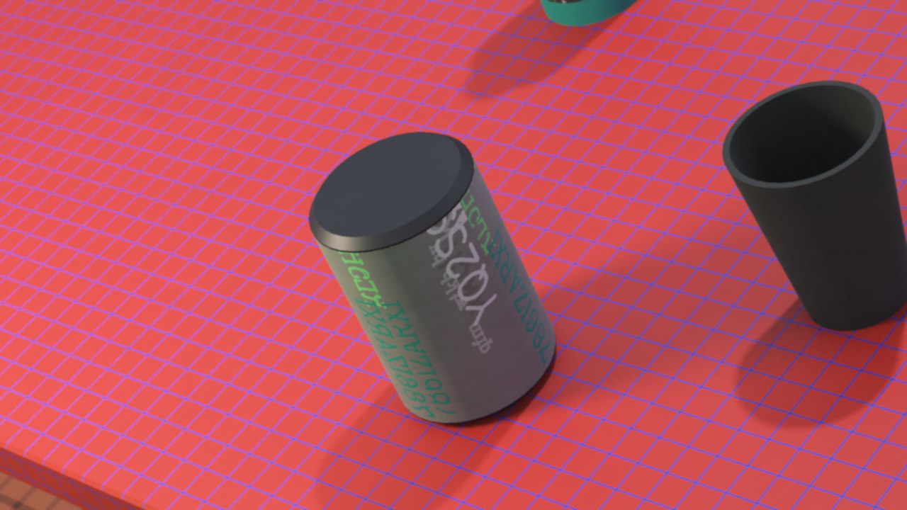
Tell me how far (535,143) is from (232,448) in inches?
8.65

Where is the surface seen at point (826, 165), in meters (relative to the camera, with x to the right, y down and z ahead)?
(0.155, -0.037, 0.975)

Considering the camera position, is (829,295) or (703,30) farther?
(703,30)

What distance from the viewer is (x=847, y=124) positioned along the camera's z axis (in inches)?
37.72

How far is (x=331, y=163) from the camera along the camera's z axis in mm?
1207

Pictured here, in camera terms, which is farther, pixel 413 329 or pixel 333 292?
pixel 333 292

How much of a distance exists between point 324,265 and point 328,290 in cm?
2.0

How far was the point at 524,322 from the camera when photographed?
3.276 feet

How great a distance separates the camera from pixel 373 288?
3.171 ft

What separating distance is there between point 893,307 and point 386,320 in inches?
8.23

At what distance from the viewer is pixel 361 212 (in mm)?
966

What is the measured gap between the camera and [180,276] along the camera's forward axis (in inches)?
46.50

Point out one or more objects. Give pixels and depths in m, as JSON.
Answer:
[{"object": "cup", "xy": [831, 211], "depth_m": 0.920}]

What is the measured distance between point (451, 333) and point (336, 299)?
150mm

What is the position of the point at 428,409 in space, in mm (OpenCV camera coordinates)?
(-11, 67, 1011)

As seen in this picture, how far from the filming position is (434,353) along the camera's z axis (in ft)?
3.23

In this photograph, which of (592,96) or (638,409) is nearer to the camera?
(638,409)

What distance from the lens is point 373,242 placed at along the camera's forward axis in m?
0.95
